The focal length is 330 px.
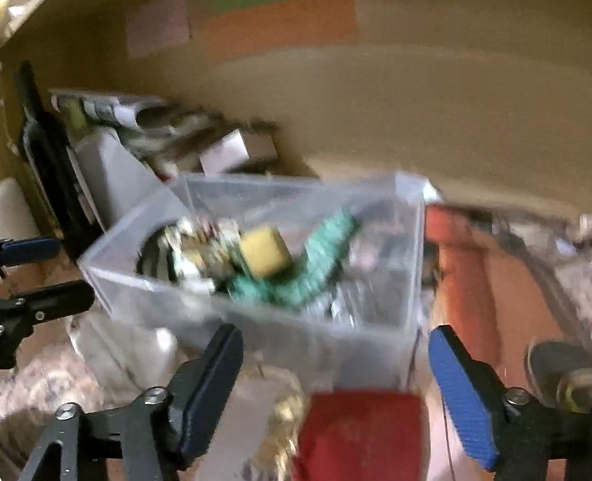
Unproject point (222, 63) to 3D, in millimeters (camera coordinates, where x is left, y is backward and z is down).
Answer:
(105, -390, -238)

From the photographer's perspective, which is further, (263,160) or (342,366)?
(263,160)

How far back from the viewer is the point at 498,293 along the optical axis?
0.25 meters

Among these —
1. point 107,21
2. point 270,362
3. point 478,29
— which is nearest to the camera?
point 270,362

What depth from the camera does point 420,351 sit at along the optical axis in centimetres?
21.9

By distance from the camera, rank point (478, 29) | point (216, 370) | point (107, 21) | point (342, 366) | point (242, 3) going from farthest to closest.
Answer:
1. point (107, 21)
2. point (242, 3)
3. point (478, 29)
4. point (342, 366)
5. point (216, 370)

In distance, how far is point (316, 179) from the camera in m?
0.43

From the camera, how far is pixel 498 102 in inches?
10.83

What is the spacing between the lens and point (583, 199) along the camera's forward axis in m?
0.27

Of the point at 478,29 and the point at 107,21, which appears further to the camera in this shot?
the point at 107,21

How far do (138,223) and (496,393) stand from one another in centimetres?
30.7

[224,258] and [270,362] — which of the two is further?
[224,258]

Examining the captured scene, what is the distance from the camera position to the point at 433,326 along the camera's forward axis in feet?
0.77

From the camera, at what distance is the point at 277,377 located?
0.709 feet

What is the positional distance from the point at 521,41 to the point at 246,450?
0.42m

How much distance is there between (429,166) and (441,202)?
0.04 m

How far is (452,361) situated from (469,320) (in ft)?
0.57

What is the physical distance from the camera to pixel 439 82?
0.29m

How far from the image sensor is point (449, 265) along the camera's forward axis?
29.2 centimetres

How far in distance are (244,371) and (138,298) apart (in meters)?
0.10

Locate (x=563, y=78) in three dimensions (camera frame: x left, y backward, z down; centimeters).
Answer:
(-26.8, -22.0, -17.4)

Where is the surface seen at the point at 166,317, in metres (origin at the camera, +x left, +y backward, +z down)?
(0.098, -0.226, 0.056)

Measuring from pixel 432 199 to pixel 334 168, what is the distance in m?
0.13
